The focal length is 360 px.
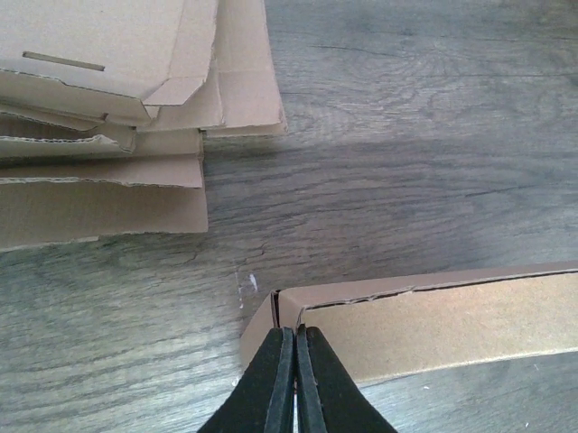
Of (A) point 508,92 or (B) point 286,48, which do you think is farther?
(A) point 508,92

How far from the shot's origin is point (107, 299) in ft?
0.706

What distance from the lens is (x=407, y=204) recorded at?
0.279 metres

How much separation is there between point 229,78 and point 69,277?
172 millimetres

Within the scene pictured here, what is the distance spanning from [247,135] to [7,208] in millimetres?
144

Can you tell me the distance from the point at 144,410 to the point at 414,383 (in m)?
0.177

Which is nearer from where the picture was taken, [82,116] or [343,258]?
[82,116]

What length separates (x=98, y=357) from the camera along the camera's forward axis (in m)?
0.207

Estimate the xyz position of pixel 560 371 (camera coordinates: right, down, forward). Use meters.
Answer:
(0.211, 0.120, 0.276)

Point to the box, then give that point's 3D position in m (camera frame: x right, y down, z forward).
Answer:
(433, 319), at (0.044, 0.031, 0.110)

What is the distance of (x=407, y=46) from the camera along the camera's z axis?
0.316m

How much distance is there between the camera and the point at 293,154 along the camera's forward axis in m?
0.266

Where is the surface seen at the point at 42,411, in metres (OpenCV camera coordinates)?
(-0.139, 0.107, 0.195)

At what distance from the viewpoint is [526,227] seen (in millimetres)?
300

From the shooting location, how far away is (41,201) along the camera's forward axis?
0.196 m

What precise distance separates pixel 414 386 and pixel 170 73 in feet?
0.898

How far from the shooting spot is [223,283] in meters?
0.233

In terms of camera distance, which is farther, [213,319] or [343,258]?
[343,258]
